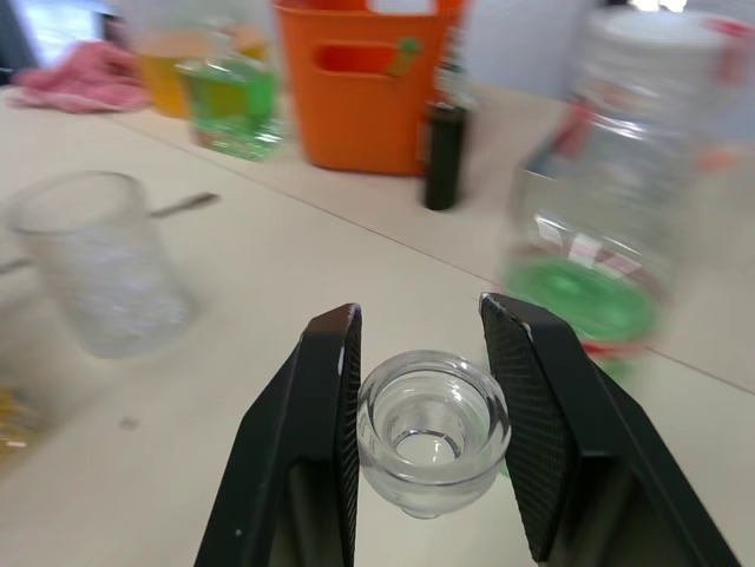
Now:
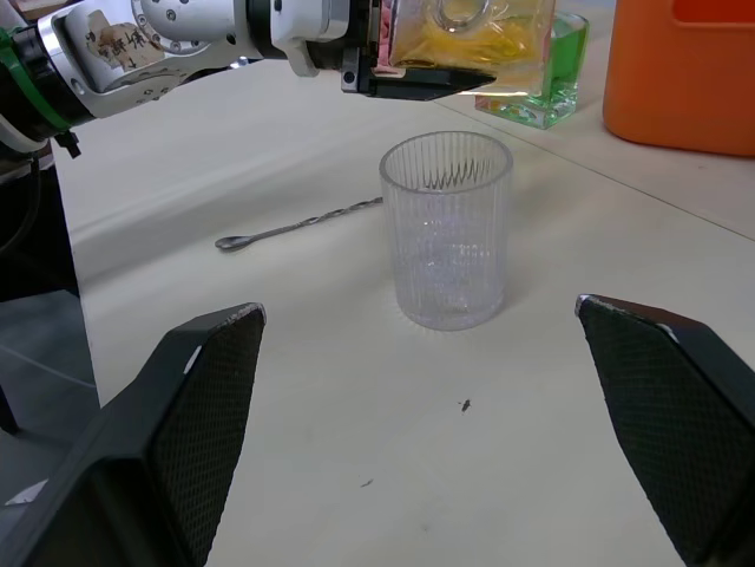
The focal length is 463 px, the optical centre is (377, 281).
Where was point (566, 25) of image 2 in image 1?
[250, 68]
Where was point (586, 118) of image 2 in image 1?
[292, 151]
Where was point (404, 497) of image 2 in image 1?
[54, 529]
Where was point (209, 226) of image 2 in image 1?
out of view
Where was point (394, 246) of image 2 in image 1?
[48, 286]
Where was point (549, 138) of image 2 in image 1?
[259, 170]
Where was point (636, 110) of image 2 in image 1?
[320, 142]
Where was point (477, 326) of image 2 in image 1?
[160, 350]
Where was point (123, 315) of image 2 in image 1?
out of view
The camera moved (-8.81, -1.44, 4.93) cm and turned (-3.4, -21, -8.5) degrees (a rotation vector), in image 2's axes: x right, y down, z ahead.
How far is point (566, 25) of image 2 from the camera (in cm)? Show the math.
Match in image 1: (250, 68)
Lens distortion: small
Without the rotation = (250, 68) rotated by (3.4, 21, 8.5) degrees = (456, 34)
Disparity in x = 456 - 566 = -110 px
Pixels from centre = 456 - 377 = 79 px
Depth = (focal length · move right - pixels from centre · move ahead) / disparity = (463 · (-8.81) - 79 · 4.93) / (-110) = (-4079.03 - 389.47) / (-110) = -4468.5 / (-110) = 40.6 cm
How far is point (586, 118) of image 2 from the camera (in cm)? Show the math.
Match in image 1: (292, 151)
Lens distortion: small
Without the rotation = (292, 151) rotated by (3.4, 21, 8.5) degrees = (486, 121)
Disparity in x = 486 - 586 = -100 px
Pixels from centre = 486 - 377 = 109 px
Depth = (focal length · move right - pixels from centre · move ahead) / disparity = (463 · (-8.81) - 109 · 4.93) / (-100) = (-4079.03 - 537.37) / (-100) = -4616.4 / (-100) = 46.2 cm
